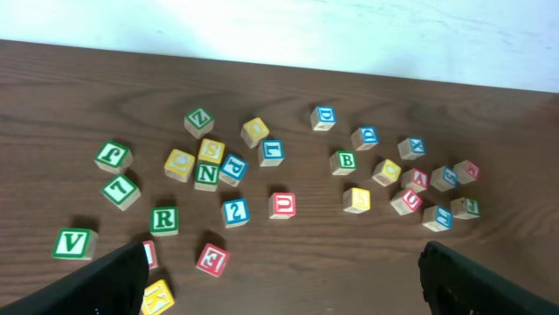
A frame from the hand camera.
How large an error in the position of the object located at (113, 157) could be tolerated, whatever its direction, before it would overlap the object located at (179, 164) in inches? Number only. 1.8
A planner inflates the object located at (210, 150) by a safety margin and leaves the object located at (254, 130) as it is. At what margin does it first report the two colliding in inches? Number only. 1.5
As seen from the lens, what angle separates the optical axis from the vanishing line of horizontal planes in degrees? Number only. 62
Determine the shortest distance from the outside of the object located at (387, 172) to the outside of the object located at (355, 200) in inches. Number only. 1.8
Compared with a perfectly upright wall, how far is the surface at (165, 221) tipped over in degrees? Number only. 88
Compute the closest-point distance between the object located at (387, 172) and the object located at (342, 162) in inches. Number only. 1.8
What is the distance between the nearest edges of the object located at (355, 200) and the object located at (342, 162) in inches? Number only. 1.1
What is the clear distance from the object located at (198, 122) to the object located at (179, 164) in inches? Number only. 1.5
